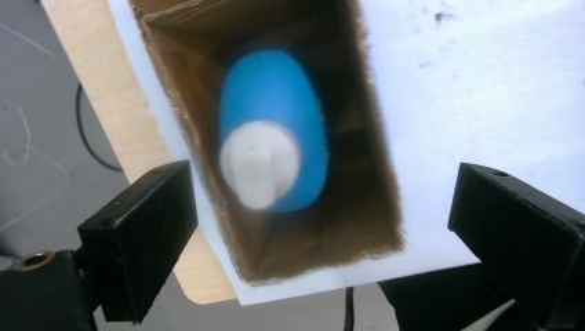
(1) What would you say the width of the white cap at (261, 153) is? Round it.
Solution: 3 centimeters
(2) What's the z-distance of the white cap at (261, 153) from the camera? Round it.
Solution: 11 centimeters
